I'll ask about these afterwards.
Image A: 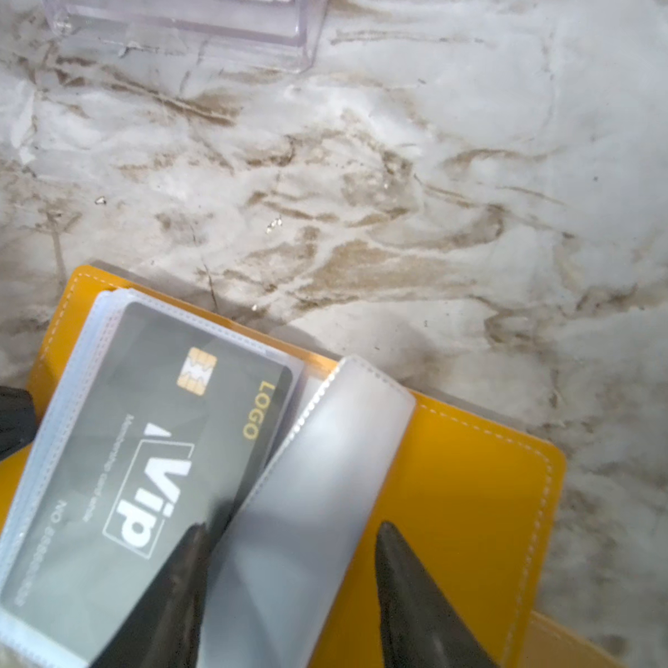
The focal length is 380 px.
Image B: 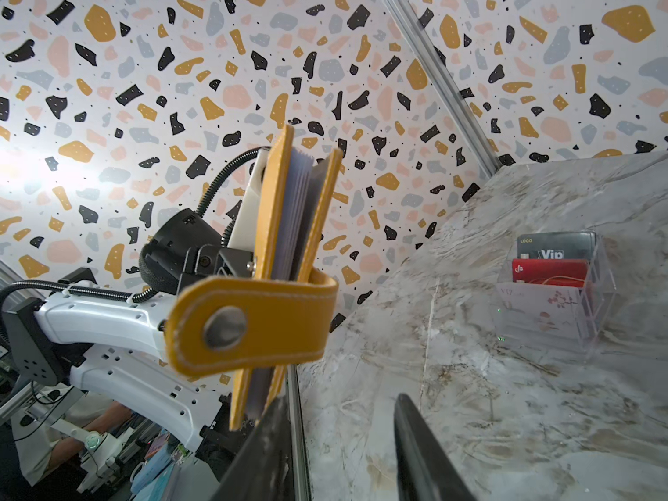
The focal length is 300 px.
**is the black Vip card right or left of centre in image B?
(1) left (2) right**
(2)

